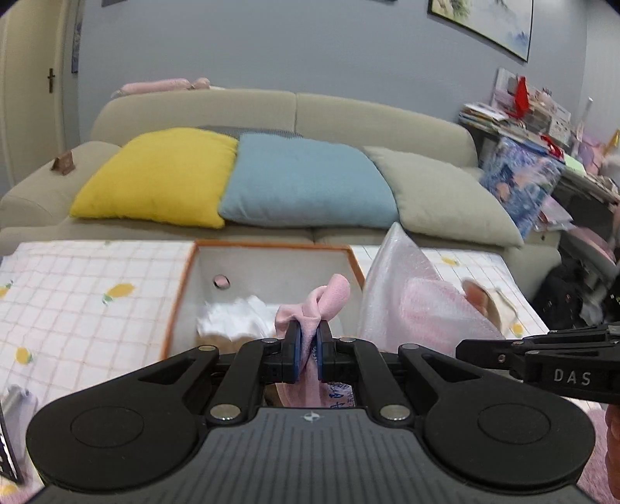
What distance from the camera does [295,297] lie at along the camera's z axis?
0.435 meters

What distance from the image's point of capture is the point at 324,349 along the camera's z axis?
106 mm

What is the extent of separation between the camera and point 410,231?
66.0 centimetres

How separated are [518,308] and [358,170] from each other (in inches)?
20.73

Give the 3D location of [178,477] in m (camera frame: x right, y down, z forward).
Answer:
(-0.024, 0.040, 0.037)

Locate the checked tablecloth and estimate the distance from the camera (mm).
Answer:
[89, 287], 400 mm

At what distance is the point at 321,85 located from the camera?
1.228 m

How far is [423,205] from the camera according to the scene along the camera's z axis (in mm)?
657

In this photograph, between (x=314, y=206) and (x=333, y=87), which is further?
(x=333, y=87)

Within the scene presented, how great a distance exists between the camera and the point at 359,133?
1.197 metres

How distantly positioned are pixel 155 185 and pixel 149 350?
1.273 feet

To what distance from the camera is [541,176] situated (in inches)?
28.18

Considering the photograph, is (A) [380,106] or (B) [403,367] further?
(A) [380,106]

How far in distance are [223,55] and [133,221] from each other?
1012 millimetres

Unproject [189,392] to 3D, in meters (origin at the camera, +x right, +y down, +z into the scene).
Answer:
(-0.033, 0.036, 0.067)

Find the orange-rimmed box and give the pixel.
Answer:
(186, 271)

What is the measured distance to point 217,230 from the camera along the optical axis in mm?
611

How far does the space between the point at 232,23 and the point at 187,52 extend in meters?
0.259

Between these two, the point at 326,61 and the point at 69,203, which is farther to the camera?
the point at 326,61

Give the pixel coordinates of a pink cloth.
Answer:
[318, 306]
